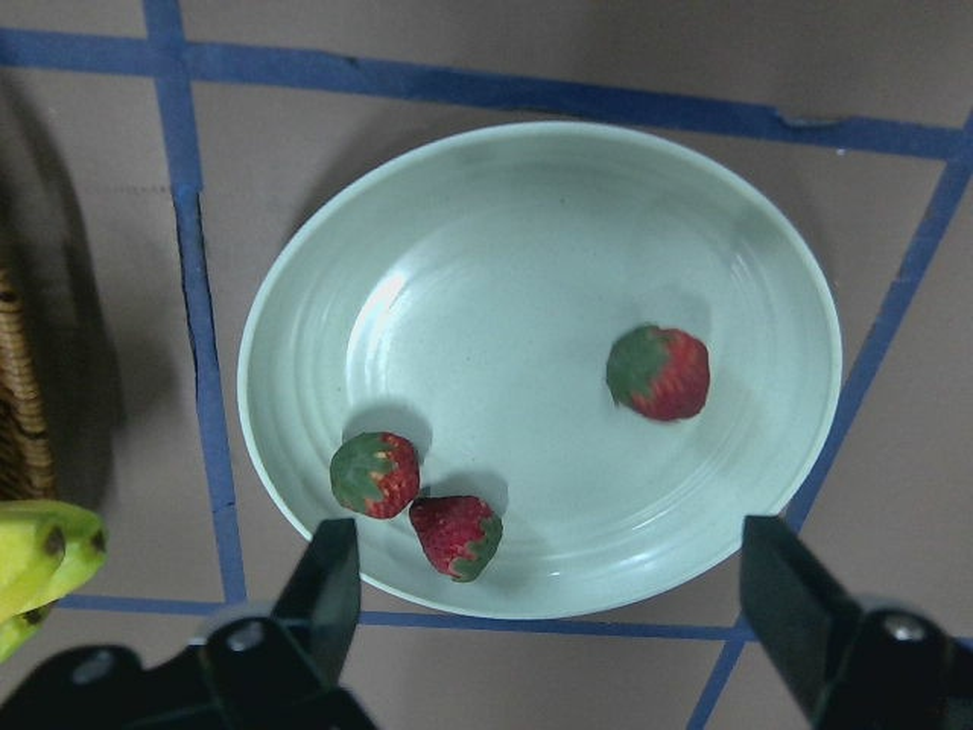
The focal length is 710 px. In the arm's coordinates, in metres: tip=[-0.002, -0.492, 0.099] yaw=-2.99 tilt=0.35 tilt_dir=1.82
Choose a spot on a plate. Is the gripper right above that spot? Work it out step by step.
Plate: at (447, 307)
Where the gripper would land: (525, 328)
Offset right in the picture ~ -0.025 m
Offset up in the picture ~ 0.009 m
Picture right, in the arm's axes = (cos(yaw), sin(yaw)) = (cos(-2.99), sin(-2.99)) = (-0.989, -0.151)
Picture up, in the arm's axes = (-sin(yaw), cos(yaw)) = (0.151, -0.989)
Move = offset right * picture right + offset up * picture up = -0.025 * (-0.989, -0.151) + 0.009 * (0.151, -0.989) = (0.026, -0.005) m
New position = tip + move = (-0.002, -0.492) + (0.026, -0.005) = (0.024, -0.497) m
Length of the move = sqrt(0.026**2 + (-0.005)**2) = 0.026 m
Lined up (within 0.02 m)? 0.026 >= 0.02, so no
